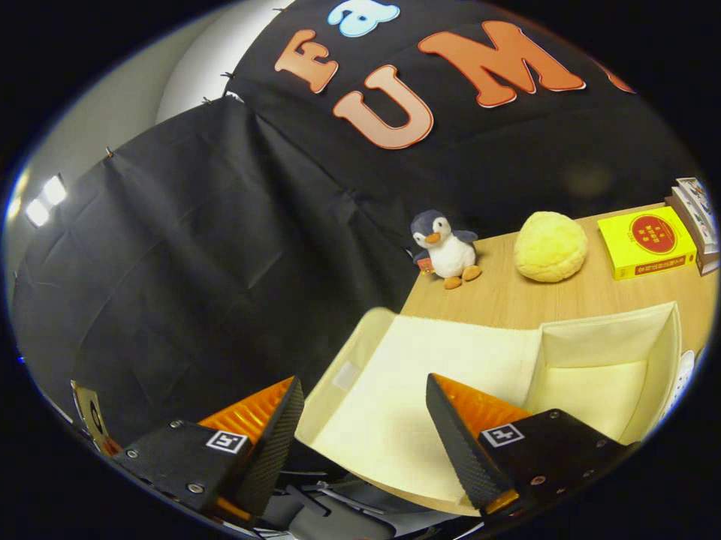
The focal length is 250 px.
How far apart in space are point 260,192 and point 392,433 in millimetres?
920

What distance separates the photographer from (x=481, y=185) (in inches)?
26.78

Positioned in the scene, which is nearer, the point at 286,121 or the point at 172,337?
the point at 172,337

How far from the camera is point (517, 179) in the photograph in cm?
58.0

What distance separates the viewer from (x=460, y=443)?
69 millimetres

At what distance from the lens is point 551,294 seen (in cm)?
38.7

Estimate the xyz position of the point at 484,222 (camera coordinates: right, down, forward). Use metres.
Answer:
(0.438, -0.198, 0.785)

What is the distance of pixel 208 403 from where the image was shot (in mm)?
544

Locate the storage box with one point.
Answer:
[604,349]

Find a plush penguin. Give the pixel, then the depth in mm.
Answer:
(446,247), 590 mm

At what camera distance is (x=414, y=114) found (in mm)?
591

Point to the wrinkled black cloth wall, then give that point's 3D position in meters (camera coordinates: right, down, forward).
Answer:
(194, 247), at (-0.519, -0.086, 0.647)

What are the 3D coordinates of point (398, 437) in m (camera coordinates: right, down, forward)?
(0.073, 0.364, 0.359)

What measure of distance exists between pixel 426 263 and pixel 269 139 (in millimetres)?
866

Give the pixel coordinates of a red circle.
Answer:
[645,241]

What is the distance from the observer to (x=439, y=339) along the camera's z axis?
51.0 centimetres

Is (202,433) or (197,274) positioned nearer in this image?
(202,433)

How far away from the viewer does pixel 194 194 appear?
0.663m

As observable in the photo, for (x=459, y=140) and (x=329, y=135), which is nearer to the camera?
(x=459, y=140)

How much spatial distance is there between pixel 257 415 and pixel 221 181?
90.1 centimetres

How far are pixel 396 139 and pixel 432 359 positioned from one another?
756mm
